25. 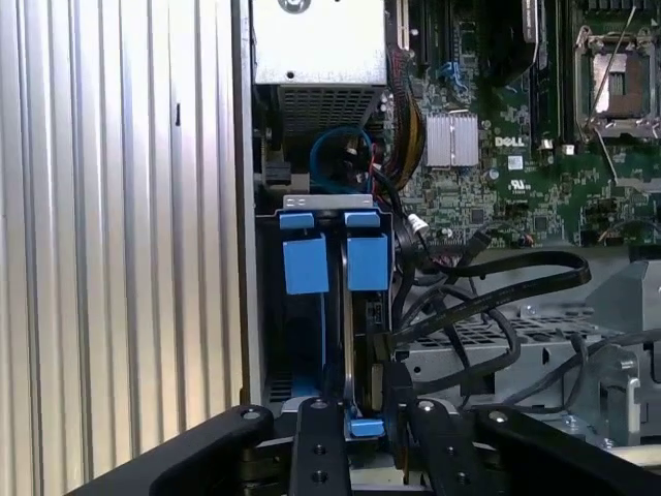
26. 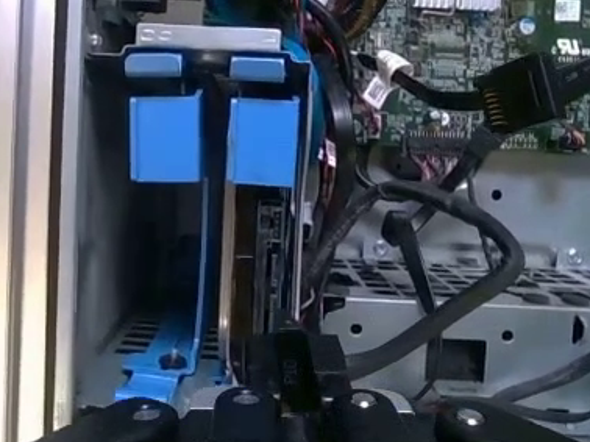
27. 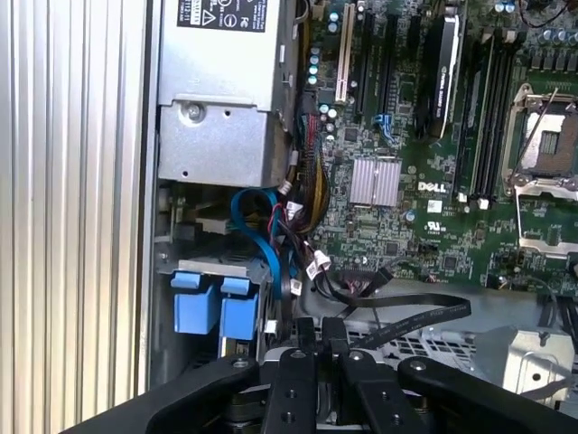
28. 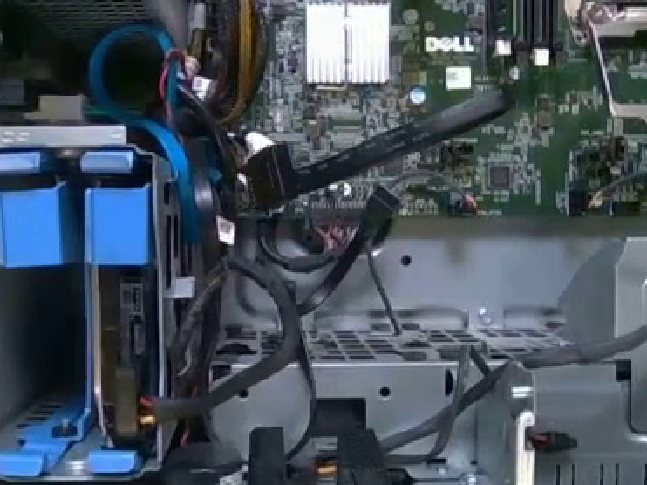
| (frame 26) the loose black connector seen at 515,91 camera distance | 12.6 cm |
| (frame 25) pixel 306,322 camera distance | 33.7 cm |
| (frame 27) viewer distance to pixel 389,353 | 32.3 cm |
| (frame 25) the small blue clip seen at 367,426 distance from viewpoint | 20.0 cm |
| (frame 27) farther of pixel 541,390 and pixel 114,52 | pixel 114,52 |
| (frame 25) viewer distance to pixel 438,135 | 33.3 cm |
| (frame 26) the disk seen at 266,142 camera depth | 18.5 cm |
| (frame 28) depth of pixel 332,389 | 29.7 cm |
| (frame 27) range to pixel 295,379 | 9.7 cm |
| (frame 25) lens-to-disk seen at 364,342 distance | 20.8 cm |
